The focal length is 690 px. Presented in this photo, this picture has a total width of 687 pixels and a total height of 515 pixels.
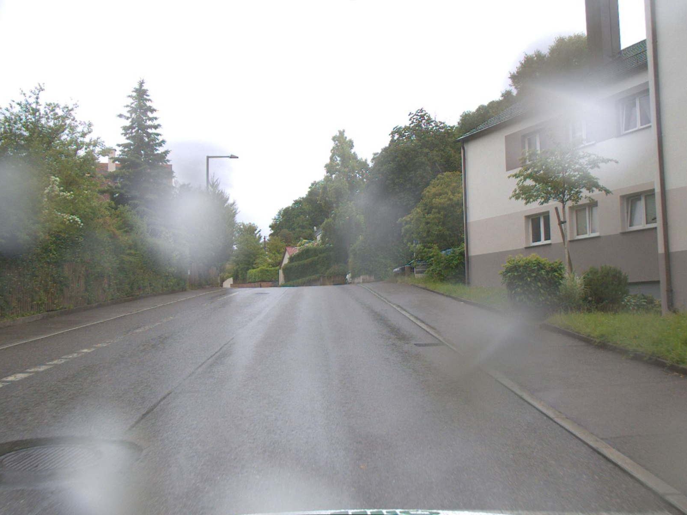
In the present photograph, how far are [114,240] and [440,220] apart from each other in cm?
1841

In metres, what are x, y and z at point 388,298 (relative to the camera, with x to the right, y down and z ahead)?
(1.59, 1.38, 24.48)

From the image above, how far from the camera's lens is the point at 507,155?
83.4 ft

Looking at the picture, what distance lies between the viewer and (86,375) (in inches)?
360

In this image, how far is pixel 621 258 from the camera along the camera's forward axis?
2059cm

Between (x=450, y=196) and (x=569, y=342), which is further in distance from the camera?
(x=450, y=196)

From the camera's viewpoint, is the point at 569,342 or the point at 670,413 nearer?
the point at 670,413

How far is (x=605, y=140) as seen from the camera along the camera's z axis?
69.7ft

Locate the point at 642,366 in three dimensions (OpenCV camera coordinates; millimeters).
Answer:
(3825, 1330, 8854)

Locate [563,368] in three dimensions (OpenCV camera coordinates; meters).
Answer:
(2.89, 1.39, 9.12)

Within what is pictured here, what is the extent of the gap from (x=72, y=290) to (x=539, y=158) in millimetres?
13477

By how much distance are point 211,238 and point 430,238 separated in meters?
13.2

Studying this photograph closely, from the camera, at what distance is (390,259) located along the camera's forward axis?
58084 millimetres

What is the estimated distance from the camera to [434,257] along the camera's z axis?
113 feet

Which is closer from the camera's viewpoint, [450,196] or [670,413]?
[670,413]

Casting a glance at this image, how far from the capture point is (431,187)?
120ft

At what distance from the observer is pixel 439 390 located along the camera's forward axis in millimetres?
7971

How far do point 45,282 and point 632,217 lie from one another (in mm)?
16459

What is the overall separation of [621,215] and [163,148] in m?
21.7

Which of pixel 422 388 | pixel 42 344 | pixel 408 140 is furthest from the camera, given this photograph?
pixel 408 140

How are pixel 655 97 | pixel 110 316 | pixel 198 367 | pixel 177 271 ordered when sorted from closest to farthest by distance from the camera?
pixel 198 367
pixel 655 97
pixel 110 316
pixel 177 271

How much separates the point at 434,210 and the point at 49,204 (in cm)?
2100

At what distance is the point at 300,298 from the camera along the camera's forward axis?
26351 millimetres
